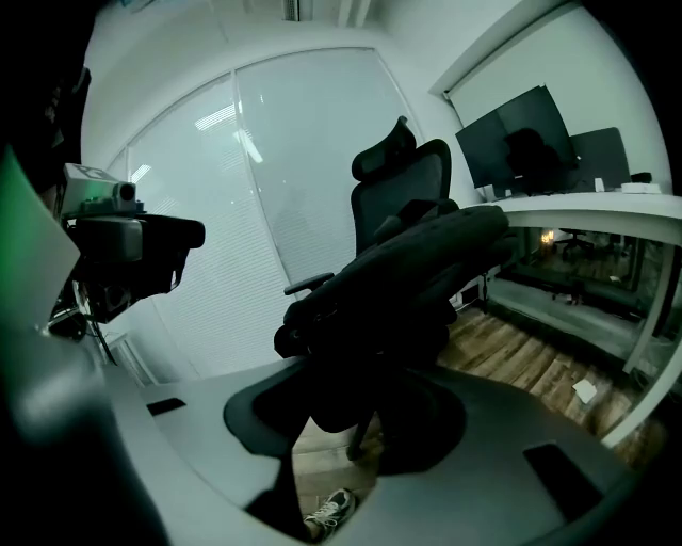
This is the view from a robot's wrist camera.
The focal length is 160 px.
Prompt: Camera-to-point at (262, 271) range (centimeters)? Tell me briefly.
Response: 94.3 centimetres or so.

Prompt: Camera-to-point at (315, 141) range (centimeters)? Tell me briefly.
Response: 84.1 centimetres or so.

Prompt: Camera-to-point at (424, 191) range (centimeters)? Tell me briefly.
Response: 45.1 centimetres or so.

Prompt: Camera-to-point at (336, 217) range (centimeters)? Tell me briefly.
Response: 94.9 centimetres or so.

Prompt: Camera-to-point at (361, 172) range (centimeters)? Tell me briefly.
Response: 68.3 centimetres or so.

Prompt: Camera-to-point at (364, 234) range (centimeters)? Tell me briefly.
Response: 74.5 centimetres or so.

